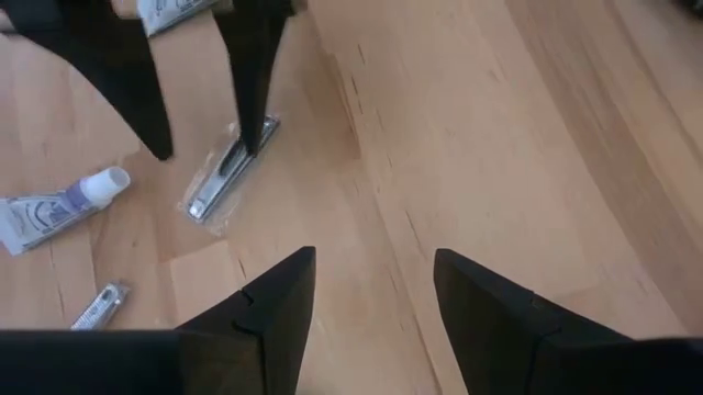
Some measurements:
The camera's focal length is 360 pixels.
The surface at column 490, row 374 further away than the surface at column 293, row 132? No.
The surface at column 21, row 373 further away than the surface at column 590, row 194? No.
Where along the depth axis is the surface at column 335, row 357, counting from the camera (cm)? The camera is separated from the surface at column 335, row 357 by 18.9 centimetres.
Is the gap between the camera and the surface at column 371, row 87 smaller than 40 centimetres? Yes.
